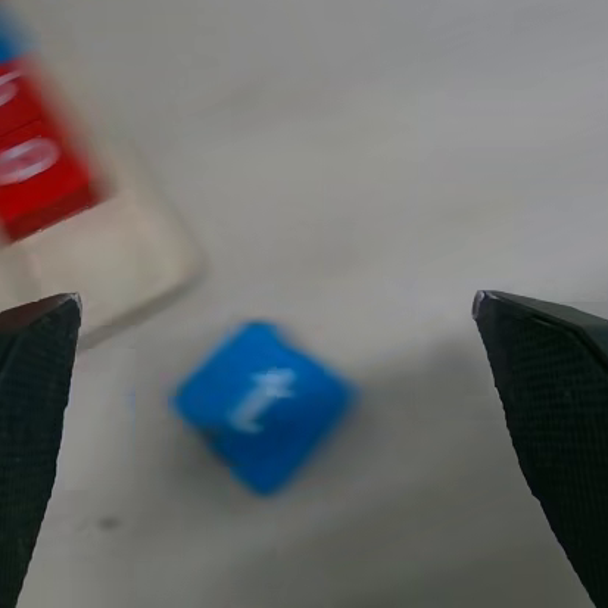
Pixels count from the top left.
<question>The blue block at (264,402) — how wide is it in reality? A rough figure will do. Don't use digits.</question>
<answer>Three centimetres.</answer>
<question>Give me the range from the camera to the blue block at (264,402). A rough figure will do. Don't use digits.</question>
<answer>Thirteen centimetres.</answer>
